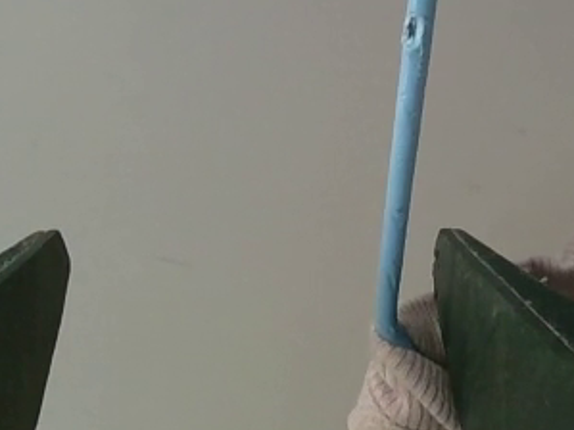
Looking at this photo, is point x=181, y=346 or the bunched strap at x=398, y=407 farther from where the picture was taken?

point x=181, y=346

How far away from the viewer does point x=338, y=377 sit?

approx. 555 millimeters

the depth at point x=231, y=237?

approx. 444 millimeters

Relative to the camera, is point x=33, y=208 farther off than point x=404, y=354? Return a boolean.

true

